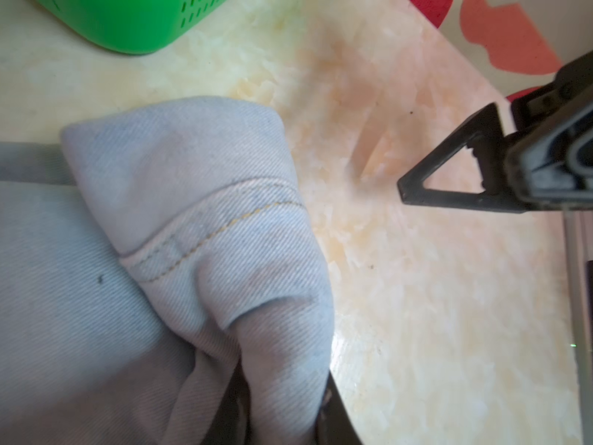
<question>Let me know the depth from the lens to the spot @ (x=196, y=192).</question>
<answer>Roughly 3.5 in.</answer>
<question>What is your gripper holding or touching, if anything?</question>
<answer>It is gripping a bunched-up fold of light blue-grey denim fabric.</answer>
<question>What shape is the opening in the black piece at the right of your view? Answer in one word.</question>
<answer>Triangular</answer>
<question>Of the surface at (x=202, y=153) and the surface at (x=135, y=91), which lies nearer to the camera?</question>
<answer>The surface at (x=202, y=153).</answer>
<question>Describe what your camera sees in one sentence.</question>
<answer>A piece of pale denim fabric with a stitched seam is bunched up over a cream, marbled surface, with part of a bright green plastic object at the top and a black piece with a metal rod at the right.</answer>
